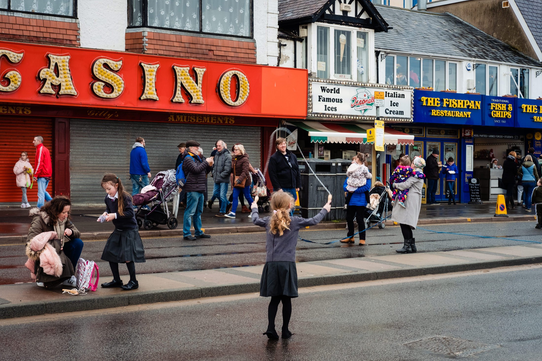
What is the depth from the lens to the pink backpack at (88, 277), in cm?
760.5
